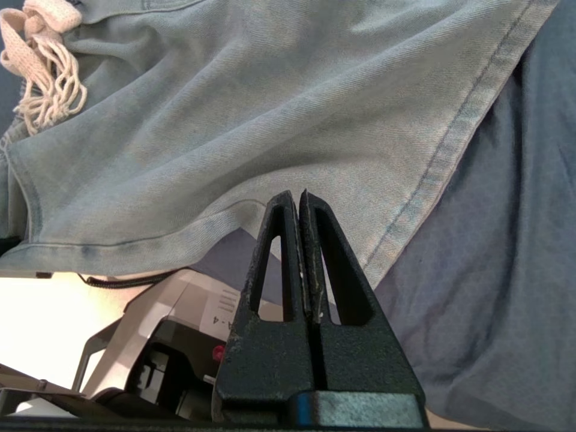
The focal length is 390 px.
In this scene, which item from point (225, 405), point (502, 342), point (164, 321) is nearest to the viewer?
point (225, 405)

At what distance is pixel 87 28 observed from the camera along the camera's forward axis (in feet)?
1.26

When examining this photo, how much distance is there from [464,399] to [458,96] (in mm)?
245

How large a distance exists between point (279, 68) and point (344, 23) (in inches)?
2.52

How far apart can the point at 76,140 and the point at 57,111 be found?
4.0 centimetres

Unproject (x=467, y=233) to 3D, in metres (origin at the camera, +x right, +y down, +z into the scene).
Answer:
(0.137, 0.013, 0.300)

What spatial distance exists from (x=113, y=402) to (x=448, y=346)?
0.42 m

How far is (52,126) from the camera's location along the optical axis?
36.1 centimetres

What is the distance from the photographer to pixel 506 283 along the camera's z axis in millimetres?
293

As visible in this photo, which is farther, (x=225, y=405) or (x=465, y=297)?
(x=465, y=297)

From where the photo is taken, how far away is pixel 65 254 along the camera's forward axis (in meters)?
0.34

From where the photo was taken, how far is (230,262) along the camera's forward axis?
1.181 feet

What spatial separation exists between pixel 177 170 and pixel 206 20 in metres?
0.14

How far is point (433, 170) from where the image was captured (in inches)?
12.02

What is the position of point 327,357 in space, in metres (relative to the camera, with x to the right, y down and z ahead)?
(0.008, 0.027, 0.075)

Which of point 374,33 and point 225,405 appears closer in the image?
point 225,405

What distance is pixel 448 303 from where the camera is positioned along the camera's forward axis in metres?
0.30

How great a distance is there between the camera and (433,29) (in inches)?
11.99

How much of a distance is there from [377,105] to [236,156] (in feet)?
0.40

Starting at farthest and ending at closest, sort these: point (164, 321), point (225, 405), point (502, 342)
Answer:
point (164, 321) → point (502, 342) → point (225, 405)

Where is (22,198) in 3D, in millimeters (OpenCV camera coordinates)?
(-265, -18, 365)

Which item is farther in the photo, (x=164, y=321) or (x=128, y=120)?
(x=164, y=321)

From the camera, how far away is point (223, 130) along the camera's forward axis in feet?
1.10
